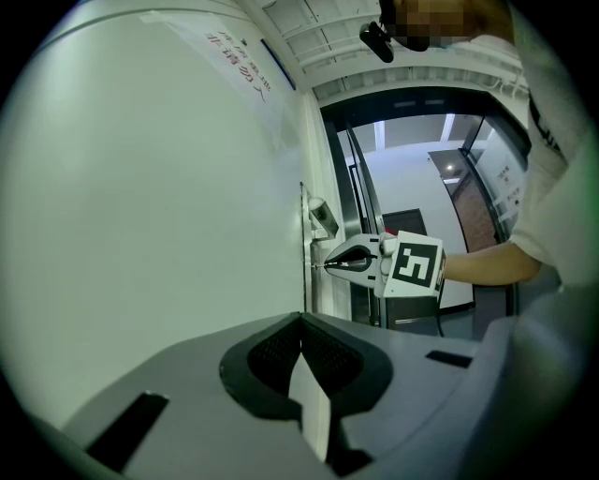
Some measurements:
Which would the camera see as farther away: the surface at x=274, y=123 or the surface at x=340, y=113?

The farther one is the surface at x=340, y=113.

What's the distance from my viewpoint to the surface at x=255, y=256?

16.0 cm, roughly.

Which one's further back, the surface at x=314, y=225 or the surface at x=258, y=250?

The more distant is the surface at x=314, y=225.

